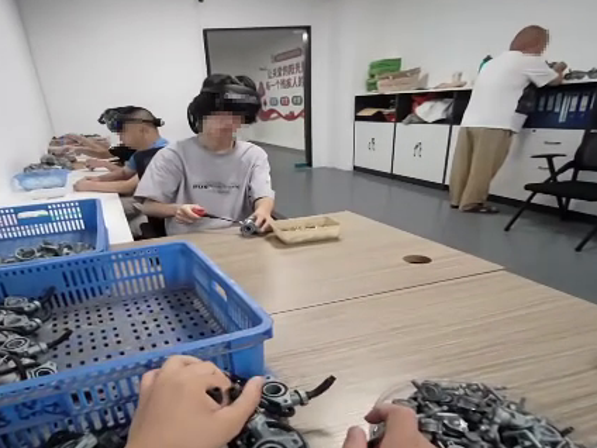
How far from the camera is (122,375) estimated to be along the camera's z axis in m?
0.455

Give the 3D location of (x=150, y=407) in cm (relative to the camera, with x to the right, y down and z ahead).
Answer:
(-12.9, 21.1, 36.2)

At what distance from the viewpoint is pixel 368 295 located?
0.901m

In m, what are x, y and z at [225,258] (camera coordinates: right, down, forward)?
(-0.193, 0.118, 1.130)

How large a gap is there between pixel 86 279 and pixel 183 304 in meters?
0.216

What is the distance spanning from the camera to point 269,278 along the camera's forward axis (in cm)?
100.3

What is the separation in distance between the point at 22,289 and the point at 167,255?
0.277 meters

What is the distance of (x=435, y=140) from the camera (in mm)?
4941

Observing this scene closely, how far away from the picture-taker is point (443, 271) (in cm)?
100.4

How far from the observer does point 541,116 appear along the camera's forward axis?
149.75 inches

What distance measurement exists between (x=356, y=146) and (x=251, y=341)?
585.0 centimetres

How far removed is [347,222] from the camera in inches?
51.88

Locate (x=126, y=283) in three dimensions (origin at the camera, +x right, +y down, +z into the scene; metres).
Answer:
(-0.354, 0.162, 0.859)

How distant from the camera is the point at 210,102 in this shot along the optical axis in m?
1.453

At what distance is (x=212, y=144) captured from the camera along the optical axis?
1572 millimetres
